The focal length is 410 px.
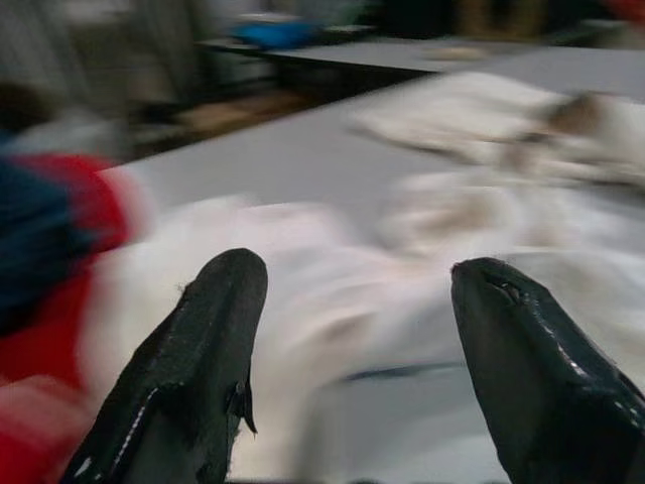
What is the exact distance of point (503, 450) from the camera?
0.247 ft

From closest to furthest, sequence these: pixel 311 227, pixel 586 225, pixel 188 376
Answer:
pixel 188 376 → pixel 311 227 → pixel 586 225

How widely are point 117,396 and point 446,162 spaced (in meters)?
0.440

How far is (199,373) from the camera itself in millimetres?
61

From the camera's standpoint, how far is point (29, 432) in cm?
14.1

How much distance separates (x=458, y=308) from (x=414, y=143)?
0.445 m

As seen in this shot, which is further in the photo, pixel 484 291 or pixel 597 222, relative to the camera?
pixel 597 222

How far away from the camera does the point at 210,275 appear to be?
0.278 feet

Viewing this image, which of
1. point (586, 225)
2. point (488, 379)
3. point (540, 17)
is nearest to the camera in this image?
point (488, 379)

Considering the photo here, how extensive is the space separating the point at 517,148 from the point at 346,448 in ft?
1.190

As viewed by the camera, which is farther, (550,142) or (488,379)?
(550,142)

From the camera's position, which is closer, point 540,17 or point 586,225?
point 586,225

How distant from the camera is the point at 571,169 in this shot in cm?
38.4

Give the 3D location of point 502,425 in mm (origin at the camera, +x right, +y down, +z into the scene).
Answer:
(33, 33, 76)

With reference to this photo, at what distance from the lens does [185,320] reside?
0.069 metres

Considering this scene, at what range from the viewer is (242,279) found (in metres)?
0.085

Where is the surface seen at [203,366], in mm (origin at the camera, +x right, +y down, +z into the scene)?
(-18, 18, 62)

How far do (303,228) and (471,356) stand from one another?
136mm

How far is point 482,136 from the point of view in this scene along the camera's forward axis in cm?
48.7

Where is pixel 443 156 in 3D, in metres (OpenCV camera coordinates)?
(0.136, -0.100, 0.468)

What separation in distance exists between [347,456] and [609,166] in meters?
0.360

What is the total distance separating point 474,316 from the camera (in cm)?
8.8

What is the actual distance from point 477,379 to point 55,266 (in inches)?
9.13
